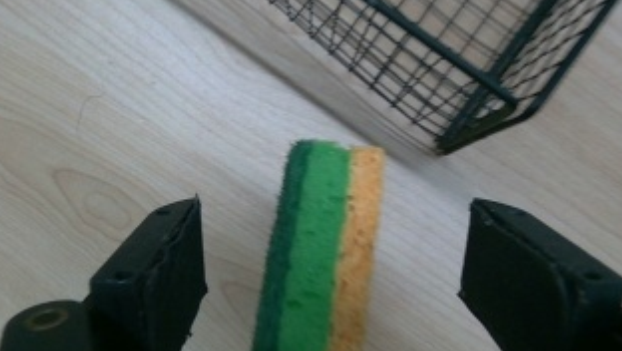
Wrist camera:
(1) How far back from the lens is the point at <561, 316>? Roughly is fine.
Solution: 69 millimeters.
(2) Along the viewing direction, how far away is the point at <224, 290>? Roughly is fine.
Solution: 203 millimeters.
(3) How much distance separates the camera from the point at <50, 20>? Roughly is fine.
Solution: 216 millimeters.
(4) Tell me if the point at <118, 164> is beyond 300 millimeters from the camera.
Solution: No.
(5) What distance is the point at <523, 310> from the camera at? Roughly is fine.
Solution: 79 millimeters.
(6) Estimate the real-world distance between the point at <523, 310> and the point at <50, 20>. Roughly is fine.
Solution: 240 millimeters.
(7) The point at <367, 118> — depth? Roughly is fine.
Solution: 215 millimeters.
